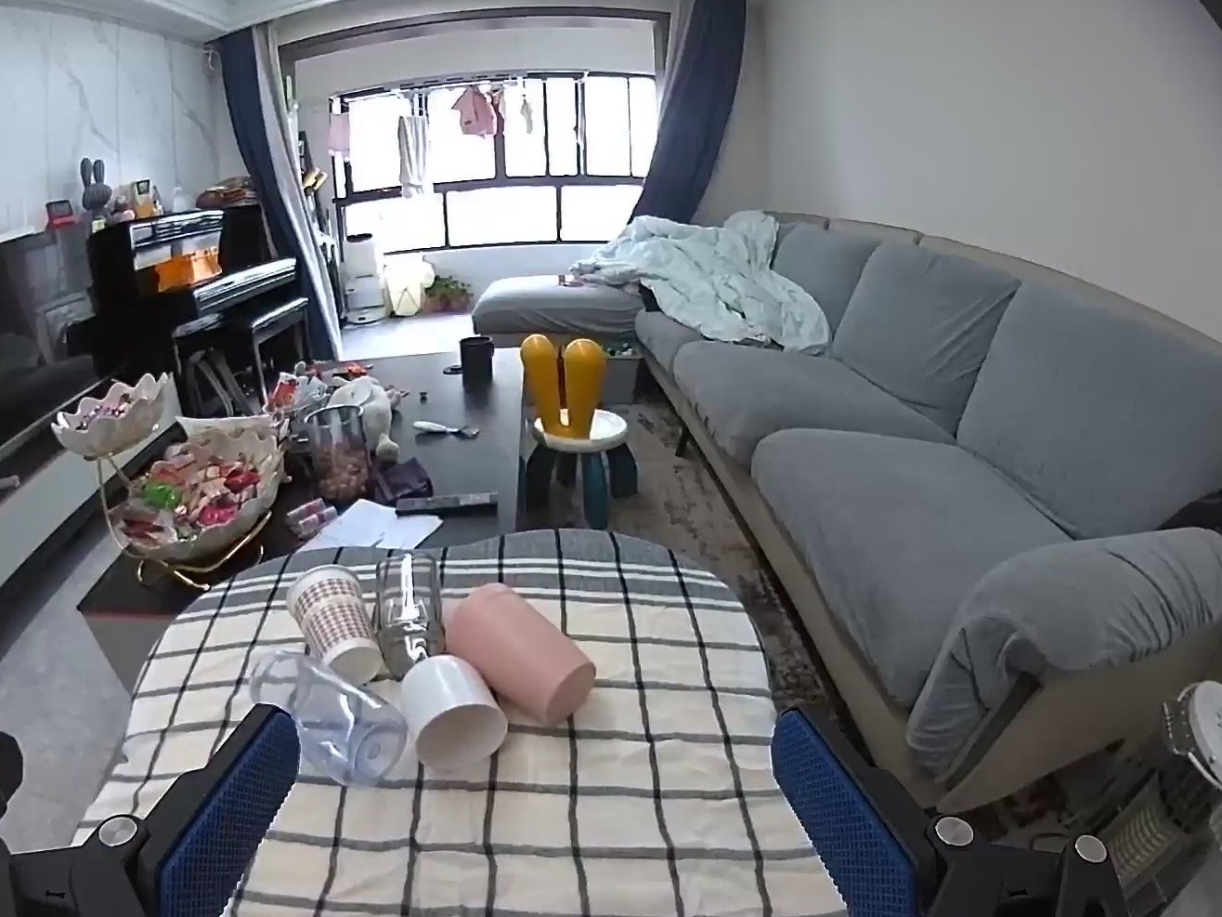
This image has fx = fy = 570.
**Question:** In camera terms, the target is the pink cup at (528, 662): what left/right, up/down and forward/back move should the white cup at (457, 721) make to get there? Use m.
**Answer:** right 0.048 / up 0.034 / forward 0.037

**Question:** Is the white cup at (457, 721) wider than what fits between fingers that open to 0.03 m? True or false?
**Answer:** true

